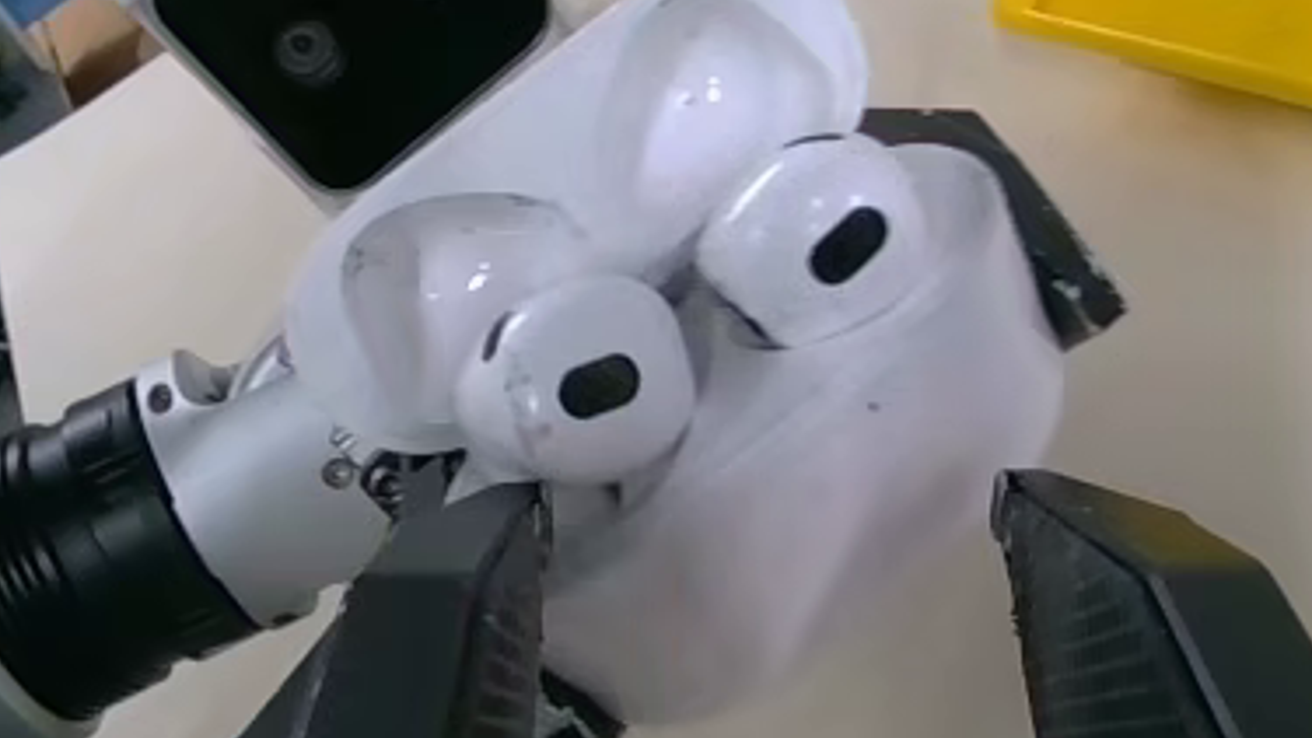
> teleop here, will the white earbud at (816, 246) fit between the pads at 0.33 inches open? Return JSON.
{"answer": false}
